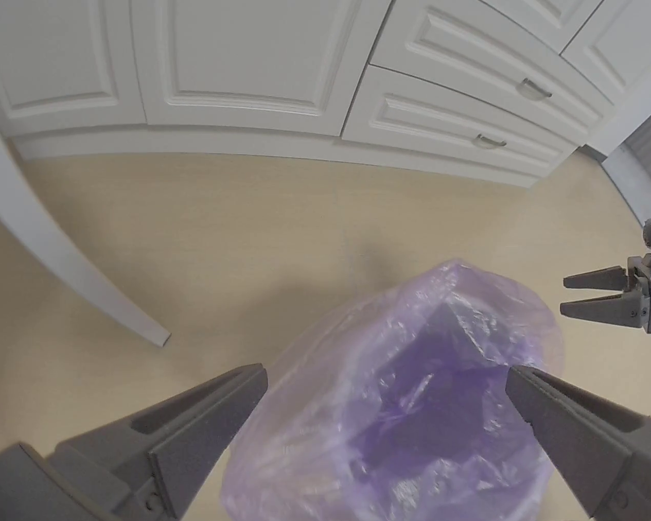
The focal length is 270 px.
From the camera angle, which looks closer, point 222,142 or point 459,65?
point 459,65

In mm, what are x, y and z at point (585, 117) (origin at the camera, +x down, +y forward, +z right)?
(-417, 470, 739)

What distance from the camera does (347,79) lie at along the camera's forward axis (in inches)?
16.84

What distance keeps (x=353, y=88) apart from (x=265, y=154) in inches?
9.85

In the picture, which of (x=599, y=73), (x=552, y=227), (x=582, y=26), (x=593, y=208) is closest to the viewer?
(x=582, y=26)

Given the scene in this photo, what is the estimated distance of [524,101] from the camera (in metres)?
0.45

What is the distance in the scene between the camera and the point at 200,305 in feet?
1.39

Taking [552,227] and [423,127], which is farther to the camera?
[552,227]

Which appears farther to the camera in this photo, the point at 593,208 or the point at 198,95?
the point at 593,208

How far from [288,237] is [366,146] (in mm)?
288

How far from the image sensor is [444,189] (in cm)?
68.5

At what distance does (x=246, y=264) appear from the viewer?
1.552ft

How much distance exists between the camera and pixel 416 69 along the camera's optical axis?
0.41 metres

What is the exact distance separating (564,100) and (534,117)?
10.1 centimetres

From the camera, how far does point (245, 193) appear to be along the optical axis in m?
0.54

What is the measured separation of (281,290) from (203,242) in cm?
16.8

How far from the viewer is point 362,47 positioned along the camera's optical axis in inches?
14.56

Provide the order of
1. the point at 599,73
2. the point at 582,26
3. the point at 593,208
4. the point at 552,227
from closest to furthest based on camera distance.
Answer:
the point at 582,26 → the point at 599,73 → the point at 552,227 → the point at 593,208

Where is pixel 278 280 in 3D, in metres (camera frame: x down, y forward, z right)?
(0.035, 0.472, -0.083)

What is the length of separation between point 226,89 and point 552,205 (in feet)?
3.86

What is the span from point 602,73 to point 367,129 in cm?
65.5

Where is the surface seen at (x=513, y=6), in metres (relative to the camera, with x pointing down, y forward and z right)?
(-0.449, 0.264, 0.302)

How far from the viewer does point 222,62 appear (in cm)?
37.6
